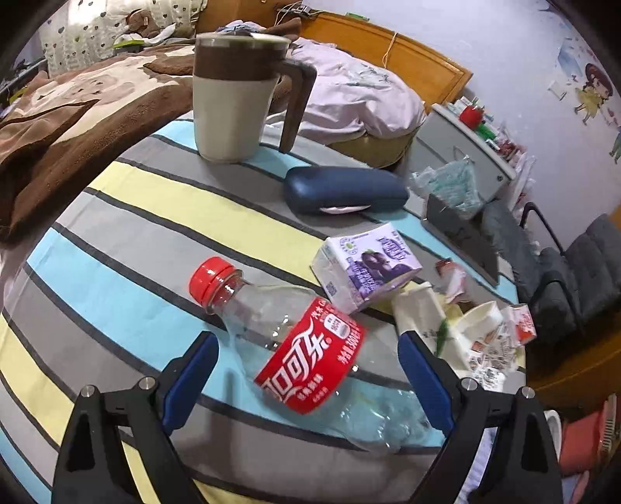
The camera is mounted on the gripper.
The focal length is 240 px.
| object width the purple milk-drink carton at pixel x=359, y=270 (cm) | 4.9 |
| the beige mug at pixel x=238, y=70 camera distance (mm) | 135 |
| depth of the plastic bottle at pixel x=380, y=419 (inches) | 5.3 |
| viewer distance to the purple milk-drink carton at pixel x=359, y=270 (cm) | 14.8 |
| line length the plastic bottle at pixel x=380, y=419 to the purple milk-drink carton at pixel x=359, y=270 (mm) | 106 |
